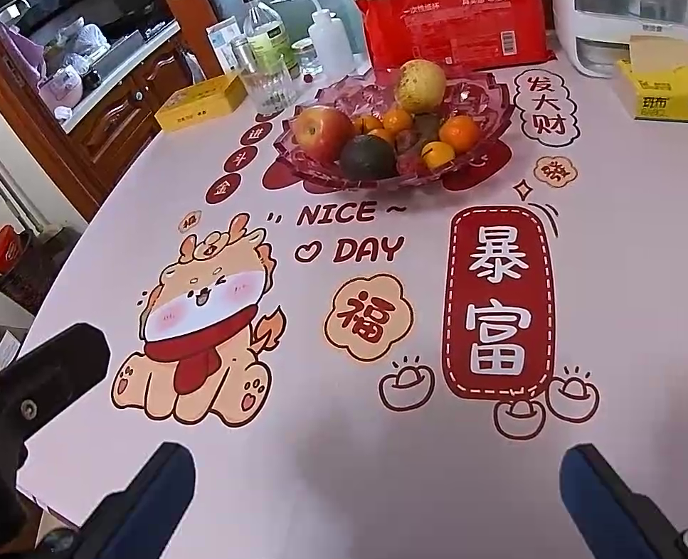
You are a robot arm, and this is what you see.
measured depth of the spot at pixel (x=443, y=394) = 323mm.
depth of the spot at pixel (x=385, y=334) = 373mm.
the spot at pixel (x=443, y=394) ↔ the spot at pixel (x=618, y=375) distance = 143mm.
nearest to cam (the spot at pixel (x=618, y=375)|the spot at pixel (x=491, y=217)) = The spot at pixel (x=618, y=375).
